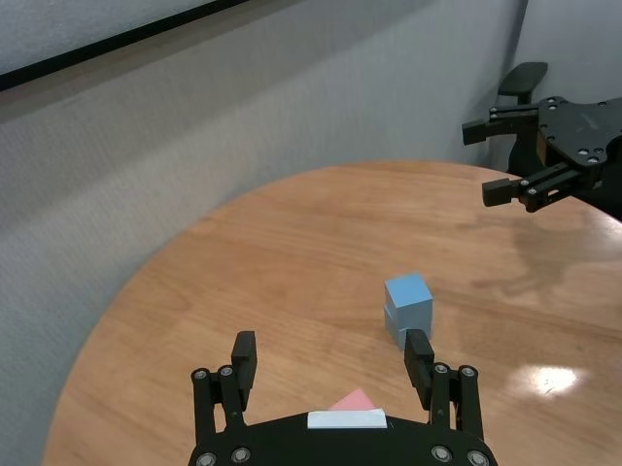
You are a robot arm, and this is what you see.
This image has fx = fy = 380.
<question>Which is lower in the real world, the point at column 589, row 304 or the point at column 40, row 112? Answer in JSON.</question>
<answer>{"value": "point at column 589, row 304"}</answer>
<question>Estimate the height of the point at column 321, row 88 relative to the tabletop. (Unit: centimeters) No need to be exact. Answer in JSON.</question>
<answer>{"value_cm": 7}</answer>
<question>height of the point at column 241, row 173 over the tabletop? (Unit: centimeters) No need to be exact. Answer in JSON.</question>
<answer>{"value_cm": 2}</answer>
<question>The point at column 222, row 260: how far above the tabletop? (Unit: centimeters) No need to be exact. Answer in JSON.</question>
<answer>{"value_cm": 0}</answer>
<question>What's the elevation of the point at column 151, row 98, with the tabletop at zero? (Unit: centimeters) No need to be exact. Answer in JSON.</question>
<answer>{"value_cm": 17}</answer>
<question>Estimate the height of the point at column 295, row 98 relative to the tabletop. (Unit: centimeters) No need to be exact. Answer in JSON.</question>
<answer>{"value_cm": 8}</answer>
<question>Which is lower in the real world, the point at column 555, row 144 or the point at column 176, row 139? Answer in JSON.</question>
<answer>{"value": "point at column 176, row 139"}</answer>
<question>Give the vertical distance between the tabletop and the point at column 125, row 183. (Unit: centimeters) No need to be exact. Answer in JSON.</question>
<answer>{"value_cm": 10}</answer>
